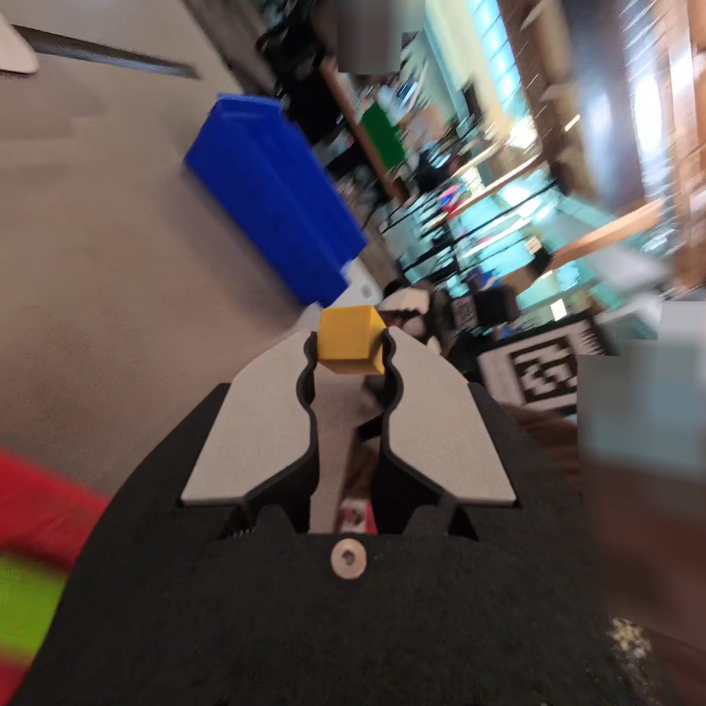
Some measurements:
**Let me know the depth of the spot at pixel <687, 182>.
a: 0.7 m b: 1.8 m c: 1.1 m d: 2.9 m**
d

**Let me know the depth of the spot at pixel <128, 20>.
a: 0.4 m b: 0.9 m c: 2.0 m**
a

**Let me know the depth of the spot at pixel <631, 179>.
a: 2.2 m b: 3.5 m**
b

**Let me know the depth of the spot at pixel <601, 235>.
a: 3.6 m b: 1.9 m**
a

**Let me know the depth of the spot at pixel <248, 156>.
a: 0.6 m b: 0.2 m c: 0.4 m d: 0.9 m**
c

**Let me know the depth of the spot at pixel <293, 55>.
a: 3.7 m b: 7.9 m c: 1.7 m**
c

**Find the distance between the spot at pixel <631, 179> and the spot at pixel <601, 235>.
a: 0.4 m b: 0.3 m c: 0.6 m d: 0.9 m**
c

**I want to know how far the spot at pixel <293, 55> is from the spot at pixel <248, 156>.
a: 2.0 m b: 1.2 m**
a

